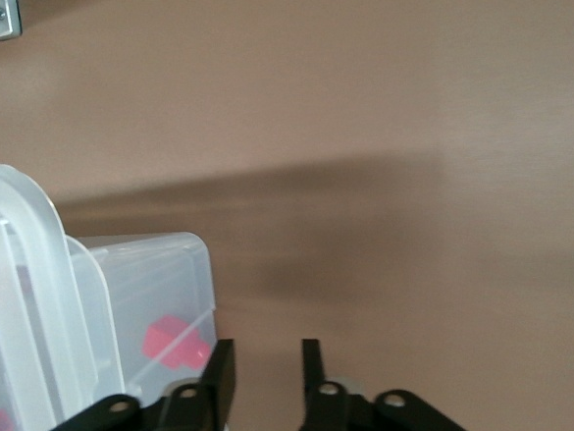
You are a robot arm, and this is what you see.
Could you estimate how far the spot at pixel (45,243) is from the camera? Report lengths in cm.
17.6 centimeters
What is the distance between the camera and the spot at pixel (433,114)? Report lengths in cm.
28.6 centimeters
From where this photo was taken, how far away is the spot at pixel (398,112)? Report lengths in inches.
11.5 inches
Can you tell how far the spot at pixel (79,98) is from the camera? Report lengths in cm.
38.5 centimeters
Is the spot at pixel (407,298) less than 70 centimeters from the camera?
yes
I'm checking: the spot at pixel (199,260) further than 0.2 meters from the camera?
yes
